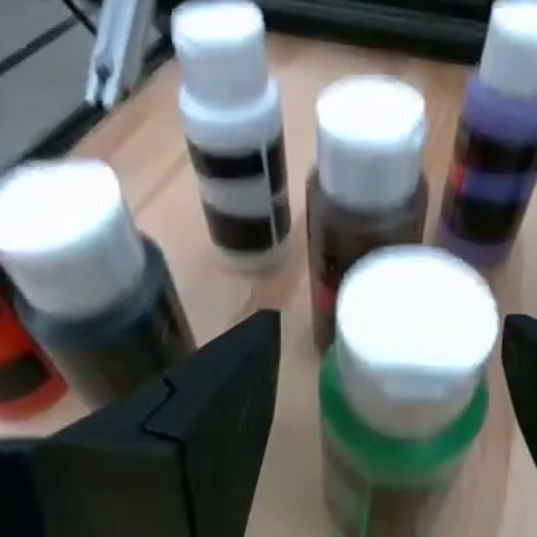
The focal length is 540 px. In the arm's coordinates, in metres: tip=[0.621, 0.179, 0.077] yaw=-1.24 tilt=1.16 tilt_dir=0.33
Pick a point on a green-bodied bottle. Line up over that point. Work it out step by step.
Green-bodied bottle: pixel (403, 364)
Where the gripper would land: (396, 334)
Error right in the picture ≈ -0.001 m
Error up in the picture ≈ -0.020 m
Picture right, in the arm's axes = (cos(yaw), sin(yaw)) = (cos(-1.24), sin(-1.24)) = (0.325, -0.946)
Picture up, in the arm's axes = (-sin(yaw), cos(yaw)) = (0.946, 0.325)
Move = error right × picture right + error up × picture up = -0.001 × (0.325, -0.946) + (-0.020) × (0.946, 0.325) = (-0.019, -0.006) m
New position = tip + move = (0.621, 0.179) + (-0.019, -0.006) = (0.602, 0.173) m
Length of the move = √((-0.019)² + (-0.006)²) = 0.01992 m
Already lined up (within 0.02 m)? 0.01992 < 0.02, so yes
